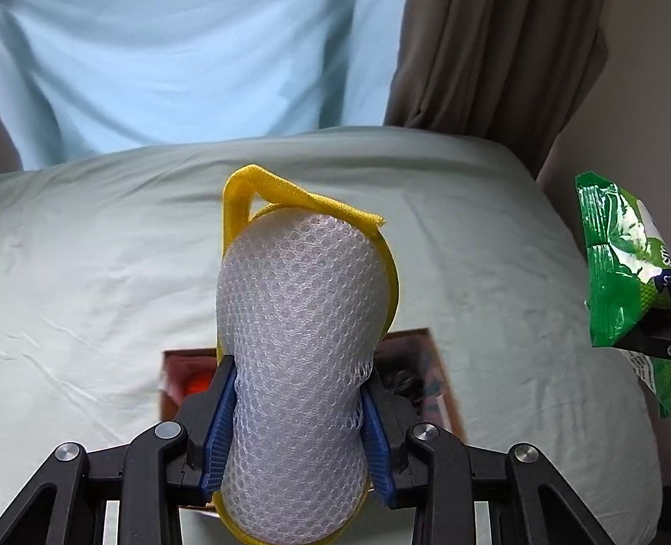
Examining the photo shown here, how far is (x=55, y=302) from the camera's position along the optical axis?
42.0 cm

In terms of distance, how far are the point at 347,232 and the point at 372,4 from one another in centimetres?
87.3

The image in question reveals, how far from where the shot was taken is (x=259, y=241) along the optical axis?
10.6 centimetres

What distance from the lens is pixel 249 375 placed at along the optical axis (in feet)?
0.315

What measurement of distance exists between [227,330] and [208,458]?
4.3 centimetres

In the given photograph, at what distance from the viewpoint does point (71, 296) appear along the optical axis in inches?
17.05

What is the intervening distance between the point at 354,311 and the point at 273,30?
2.768ft

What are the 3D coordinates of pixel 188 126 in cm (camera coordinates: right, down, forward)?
(-39.3, -40.9, 82.6)

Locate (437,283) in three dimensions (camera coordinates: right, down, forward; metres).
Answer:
(0.164, 0.017, 0.540)

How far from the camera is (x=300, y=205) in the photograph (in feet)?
0.364

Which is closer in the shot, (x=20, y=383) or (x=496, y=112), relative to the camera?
(x=20, y=383)

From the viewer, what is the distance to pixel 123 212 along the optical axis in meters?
0.549

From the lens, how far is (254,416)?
0.091 meters

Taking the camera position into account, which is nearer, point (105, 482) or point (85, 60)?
point (105, 482)

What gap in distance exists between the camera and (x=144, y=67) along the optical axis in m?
0.654

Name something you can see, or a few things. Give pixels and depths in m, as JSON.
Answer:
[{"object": "bed", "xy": [17, 301], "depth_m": 0.404}, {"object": "light blue cloth", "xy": [174, 37], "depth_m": 0.620}]

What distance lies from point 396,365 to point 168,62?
0.840 meters

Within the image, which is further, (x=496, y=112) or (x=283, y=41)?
(x=496, y=112)
